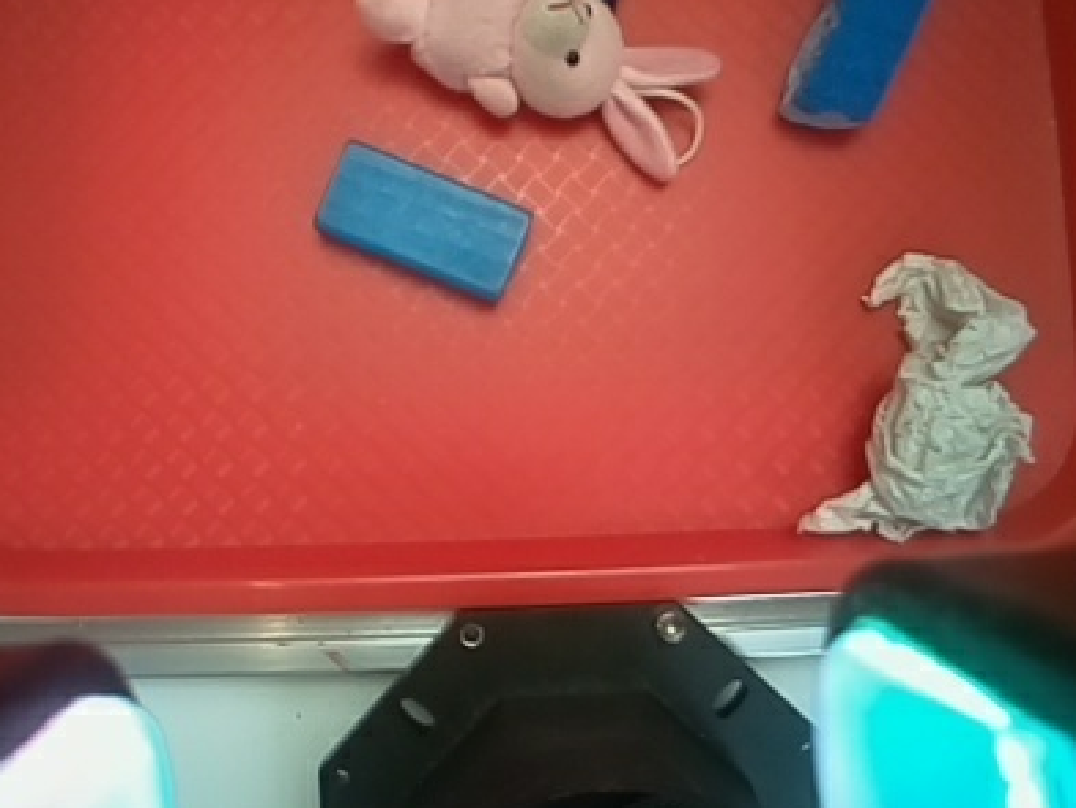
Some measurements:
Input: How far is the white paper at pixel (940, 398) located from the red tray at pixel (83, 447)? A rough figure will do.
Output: Straight line: 27 centimetres.
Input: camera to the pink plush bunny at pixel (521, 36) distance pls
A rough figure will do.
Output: 27 centimetres, roughly.
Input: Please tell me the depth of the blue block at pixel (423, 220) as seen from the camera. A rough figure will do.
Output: Looks like 29 centimetres.
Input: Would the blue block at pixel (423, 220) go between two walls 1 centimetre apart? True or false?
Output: false
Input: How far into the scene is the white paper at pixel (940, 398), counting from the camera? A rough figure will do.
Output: 28 centimetres.
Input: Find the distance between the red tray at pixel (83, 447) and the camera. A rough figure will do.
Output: The depth is 29 centimetres.
